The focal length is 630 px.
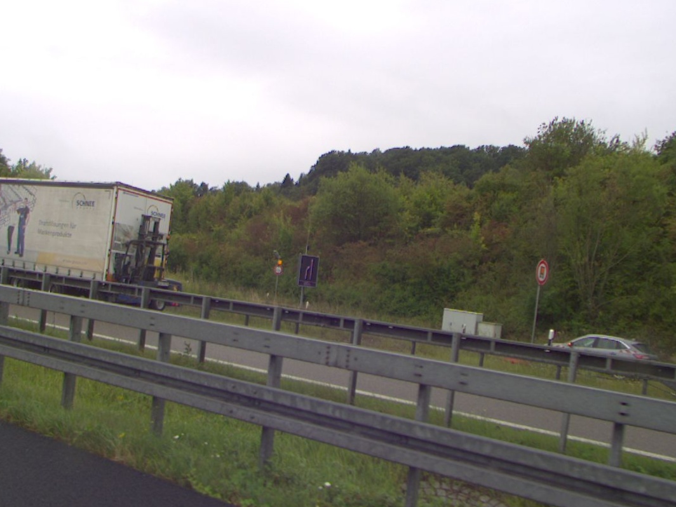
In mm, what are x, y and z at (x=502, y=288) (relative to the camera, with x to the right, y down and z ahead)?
(10937, 2262, 42649)

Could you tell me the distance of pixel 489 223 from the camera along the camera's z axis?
151 feet

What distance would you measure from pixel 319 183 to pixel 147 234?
40.4 m

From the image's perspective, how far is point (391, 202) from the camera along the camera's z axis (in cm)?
5728

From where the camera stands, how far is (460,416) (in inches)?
326

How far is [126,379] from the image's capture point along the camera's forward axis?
18.3ft

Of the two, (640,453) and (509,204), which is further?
(509,204)

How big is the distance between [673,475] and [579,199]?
29173 mm

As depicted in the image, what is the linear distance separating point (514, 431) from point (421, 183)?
52.8m

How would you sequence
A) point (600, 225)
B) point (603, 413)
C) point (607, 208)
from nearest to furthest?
point (603, 413) → point (607, 208) → point (600, 225)

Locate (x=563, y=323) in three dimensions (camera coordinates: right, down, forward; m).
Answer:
(12.58, 3.78, 35.81)

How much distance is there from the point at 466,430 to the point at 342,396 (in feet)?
5.75

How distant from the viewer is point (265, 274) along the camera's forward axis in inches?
2377

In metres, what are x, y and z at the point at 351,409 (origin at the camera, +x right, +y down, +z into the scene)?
(0.17, 1.98, 8.18)

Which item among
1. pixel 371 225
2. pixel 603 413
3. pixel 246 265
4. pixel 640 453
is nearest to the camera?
pixel 603 413

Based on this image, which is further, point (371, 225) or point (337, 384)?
point (371, 225)

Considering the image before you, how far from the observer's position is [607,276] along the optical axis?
34476 millimetres

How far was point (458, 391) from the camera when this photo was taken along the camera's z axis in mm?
4386

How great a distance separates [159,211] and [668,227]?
2826cm

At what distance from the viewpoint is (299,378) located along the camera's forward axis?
10.0m

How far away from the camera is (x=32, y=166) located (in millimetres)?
44386

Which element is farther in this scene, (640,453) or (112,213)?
(112,213)

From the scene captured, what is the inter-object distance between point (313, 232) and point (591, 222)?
3399 centimetres
